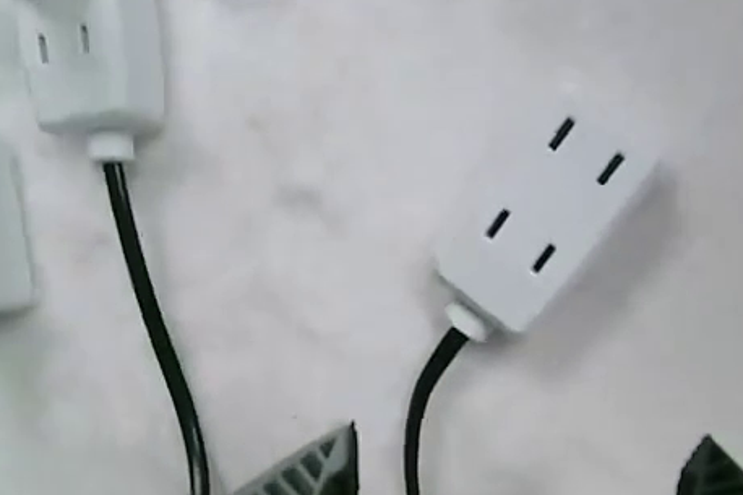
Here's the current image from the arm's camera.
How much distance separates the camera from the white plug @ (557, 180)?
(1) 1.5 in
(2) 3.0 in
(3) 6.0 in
(3)
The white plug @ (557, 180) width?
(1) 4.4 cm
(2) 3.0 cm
(2)
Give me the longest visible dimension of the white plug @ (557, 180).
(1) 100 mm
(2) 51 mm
(2)
